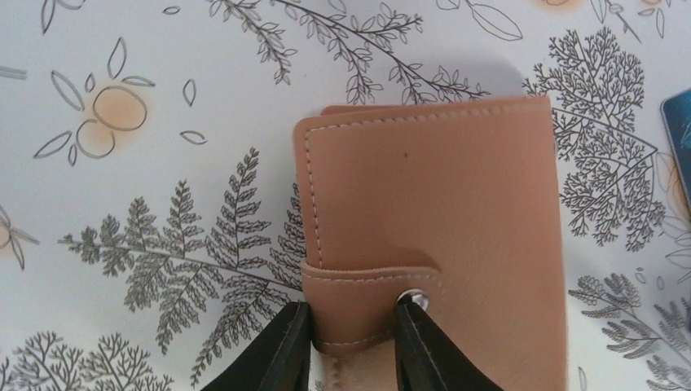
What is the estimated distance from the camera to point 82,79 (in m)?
0.090

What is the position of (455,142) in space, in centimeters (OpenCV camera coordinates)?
(2.9, -1.4, 9.5)

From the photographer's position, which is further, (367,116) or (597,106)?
(597,106)

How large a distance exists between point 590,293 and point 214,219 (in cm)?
13.4

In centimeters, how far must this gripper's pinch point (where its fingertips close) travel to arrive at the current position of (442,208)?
3.9

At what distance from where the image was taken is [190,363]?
0.326 ft

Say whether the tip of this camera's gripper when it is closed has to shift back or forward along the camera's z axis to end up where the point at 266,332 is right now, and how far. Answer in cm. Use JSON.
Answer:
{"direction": "back", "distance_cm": 2.1}

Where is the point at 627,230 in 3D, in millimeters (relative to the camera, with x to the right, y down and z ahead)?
(106, 13, 132)

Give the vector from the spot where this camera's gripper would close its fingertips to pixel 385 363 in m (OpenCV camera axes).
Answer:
(0.009, 0.011, 0.000)

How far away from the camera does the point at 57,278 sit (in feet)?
0.299

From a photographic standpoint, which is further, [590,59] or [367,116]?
[590,59]

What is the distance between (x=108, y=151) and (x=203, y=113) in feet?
0.086

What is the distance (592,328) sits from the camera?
13.0cm

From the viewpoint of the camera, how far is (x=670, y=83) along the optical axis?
5.25 inches

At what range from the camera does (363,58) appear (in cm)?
10.7

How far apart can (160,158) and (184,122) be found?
12 mm

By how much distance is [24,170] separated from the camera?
0.290 ft

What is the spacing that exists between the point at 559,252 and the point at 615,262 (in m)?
0.037

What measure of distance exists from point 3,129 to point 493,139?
127mm

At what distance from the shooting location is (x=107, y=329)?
0.094 meters

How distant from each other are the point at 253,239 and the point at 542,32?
0.117m

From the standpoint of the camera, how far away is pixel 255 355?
0.216ft

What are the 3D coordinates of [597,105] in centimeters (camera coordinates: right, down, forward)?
(9.1, -3.2, 12.6)

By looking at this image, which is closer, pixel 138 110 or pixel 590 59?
pixel 138 110

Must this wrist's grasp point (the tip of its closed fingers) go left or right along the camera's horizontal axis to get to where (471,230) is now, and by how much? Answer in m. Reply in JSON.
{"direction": "right", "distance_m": 0.033}
